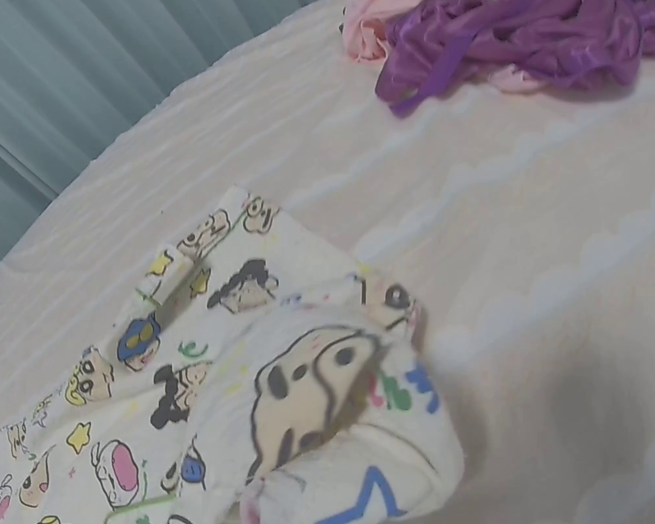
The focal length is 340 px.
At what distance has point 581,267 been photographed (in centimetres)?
13.3

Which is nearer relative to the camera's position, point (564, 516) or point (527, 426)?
point (564, 516)

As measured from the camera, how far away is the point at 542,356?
0.381ft

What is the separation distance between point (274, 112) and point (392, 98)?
157 millimetres

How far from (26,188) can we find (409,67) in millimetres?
1524

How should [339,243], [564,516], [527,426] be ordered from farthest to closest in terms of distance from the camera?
1. [339,243]
2. [527,426]
3. [564,516]

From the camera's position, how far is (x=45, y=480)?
5.91 inches

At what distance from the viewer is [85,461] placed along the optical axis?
14.6 cm

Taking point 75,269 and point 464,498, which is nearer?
point 464,498

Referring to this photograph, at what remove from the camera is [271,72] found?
522 mm

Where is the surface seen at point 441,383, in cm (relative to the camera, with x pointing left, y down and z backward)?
(-4.6, 4.5, -12.4)

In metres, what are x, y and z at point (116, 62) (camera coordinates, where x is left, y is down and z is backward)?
(0.713, -0.766, -1.038)

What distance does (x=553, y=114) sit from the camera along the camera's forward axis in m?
0.204

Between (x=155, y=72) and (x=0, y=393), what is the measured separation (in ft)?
3.980

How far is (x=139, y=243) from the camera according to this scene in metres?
0.327

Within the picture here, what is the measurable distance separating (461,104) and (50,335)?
1.534ft

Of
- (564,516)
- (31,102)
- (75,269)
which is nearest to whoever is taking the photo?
(564,516)

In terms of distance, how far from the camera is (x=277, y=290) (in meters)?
0.183

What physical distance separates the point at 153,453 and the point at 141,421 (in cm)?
2.4

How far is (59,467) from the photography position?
15.2cm

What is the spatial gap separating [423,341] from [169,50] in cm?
139.4

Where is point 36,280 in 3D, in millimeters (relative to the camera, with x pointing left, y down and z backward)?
(516, 5, -478)

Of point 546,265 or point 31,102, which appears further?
point 31,102
